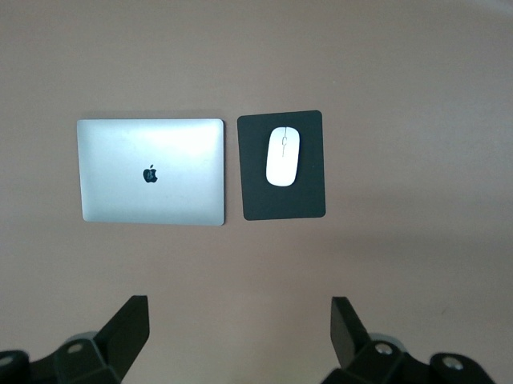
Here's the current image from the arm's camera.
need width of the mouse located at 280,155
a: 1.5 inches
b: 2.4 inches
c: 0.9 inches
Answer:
b: 2.4 inches
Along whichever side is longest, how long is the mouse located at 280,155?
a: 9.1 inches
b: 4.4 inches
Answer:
b: 4.4 inches
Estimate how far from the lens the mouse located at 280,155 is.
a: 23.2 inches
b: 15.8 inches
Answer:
a: 23.2 inches
